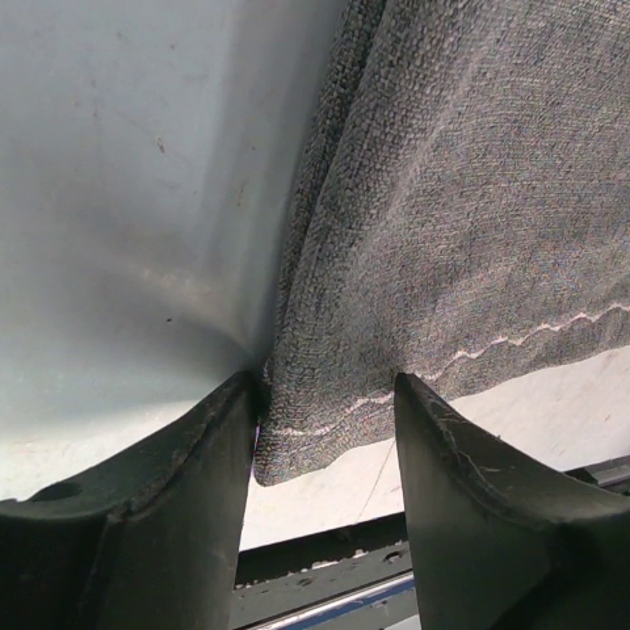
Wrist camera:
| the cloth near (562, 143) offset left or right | 65 mm to the right. |
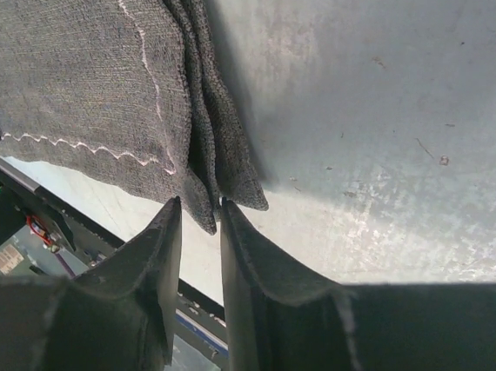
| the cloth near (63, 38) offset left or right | 58 mm to the left. |
